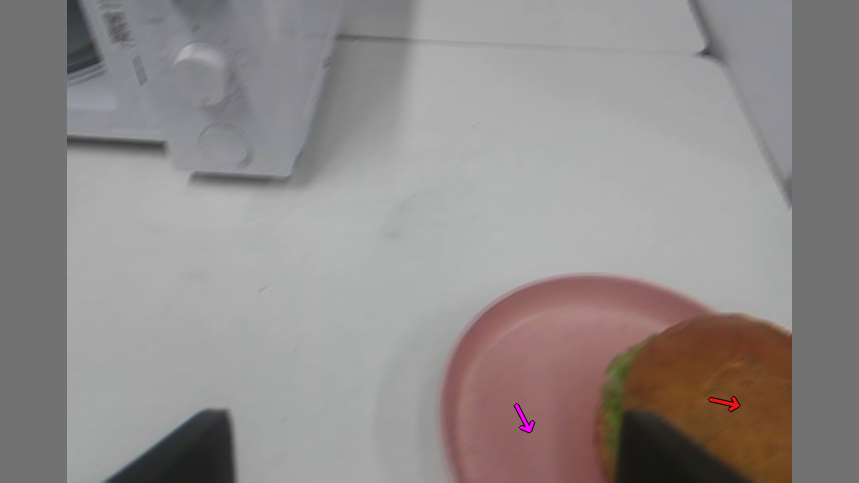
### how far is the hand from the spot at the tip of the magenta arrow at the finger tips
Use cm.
Approximately 28.0 cm.

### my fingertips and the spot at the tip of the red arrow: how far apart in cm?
20.1 cm in a straight line.

